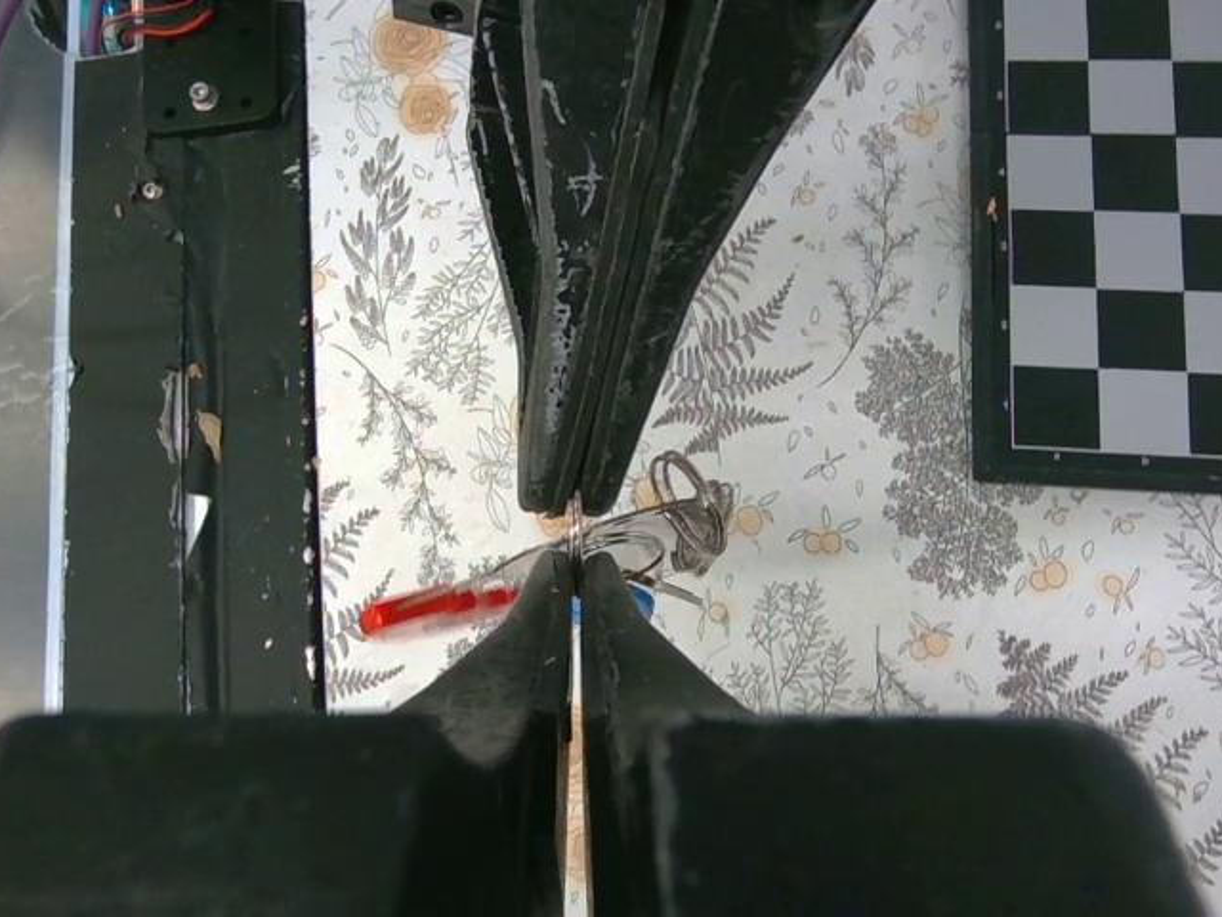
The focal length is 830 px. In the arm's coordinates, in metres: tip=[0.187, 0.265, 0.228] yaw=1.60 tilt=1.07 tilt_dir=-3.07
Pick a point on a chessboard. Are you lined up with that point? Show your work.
Chessboard: pixel (1179, 186)
Spot straight below the gripper: (622, 604)
Gap right in the picture ≈ 0.244 m
Gap up in the picture ≈ 0.178 m
Picture right, in the arm's axes = (cos(yaw), sin(yaw)) = (cos(1.60), sin(1.60)) = (-0.029, 1.000)
Picture up, in the arm's axes = (-sin(yaw), cos(yaw)) = (-1.000, -0.029)
Move = gap right * picture right + gap up * picture up = 0.244 * (-0.029, 1.000) + 0.178 * (-1.000, -0.029) = (-0.185, 0.239) m
Goal = tip + move = (0.187, 0.265) + (-0.185, 0.239) = (0.002, 0.504) m
Length of the move = sqrt((-0.185)^2 + 0.239^2) = 0.302 m
Lined up (within 0.02 m)? 0.302 >= 0.02, so no
